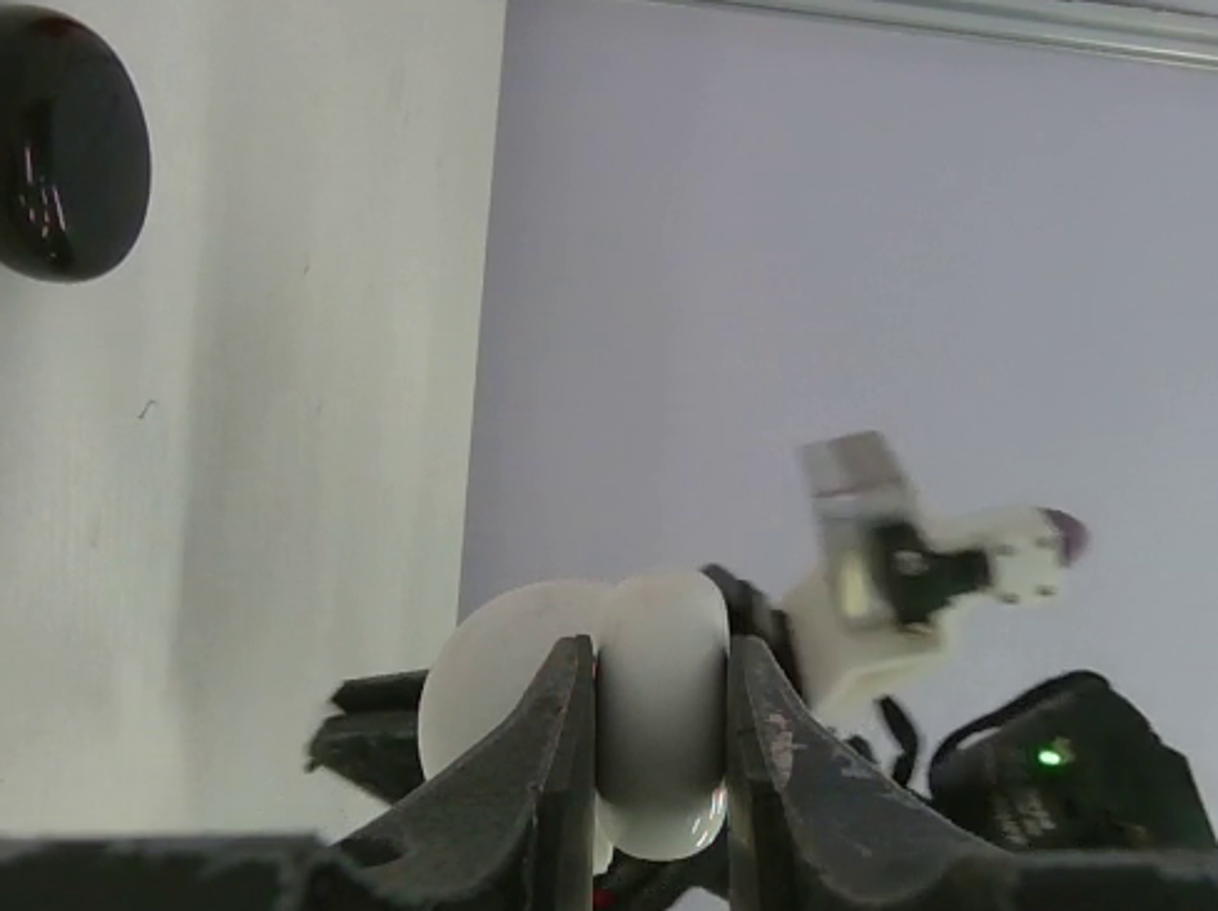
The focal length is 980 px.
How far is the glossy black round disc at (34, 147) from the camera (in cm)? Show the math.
Real size ≈ 4.6 cm
Edges: (34, 8), (34, 275)
Apparent size = 275 - 8 = 267 px
Distance = focal length × real size / apparent size = 980 × 4.6 / 267 = 16.9 cm
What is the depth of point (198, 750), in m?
0.300
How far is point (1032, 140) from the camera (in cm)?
80.1
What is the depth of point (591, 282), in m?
0.805
